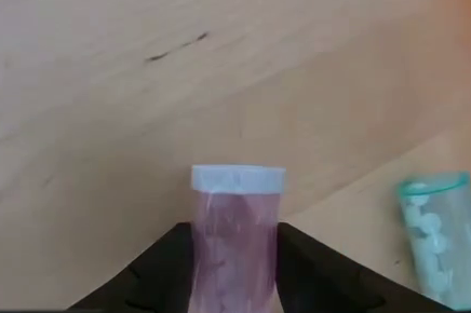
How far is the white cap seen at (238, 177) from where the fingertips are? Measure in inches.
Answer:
0.9
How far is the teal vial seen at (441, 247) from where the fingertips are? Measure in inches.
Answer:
3.2
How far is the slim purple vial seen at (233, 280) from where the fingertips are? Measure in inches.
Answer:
0.5
